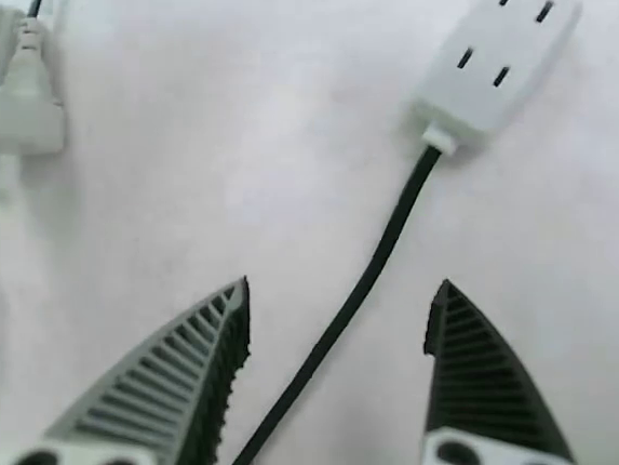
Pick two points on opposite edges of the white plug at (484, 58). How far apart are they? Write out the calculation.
True size ≈ 3.1 cm
Opposite edges: (451, 33), (529, 92)
Apparent size = √((529 − 451)² + (92 − 33)²) = 98 px
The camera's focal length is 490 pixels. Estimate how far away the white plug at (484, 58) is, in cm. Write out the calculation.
Distance = focal length × true size / apparent size = 490 × 3.1 / 98 = 15.5 cm
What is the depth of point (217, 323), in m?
0.115
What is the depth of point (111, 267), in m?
0.200
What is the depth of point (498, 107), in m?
0.155
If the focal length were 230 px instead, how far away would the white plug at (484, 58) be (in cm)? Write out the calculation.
Distance = focal length × true size / apparent size = 230 × 3.1 / 98 = 7.3 cm
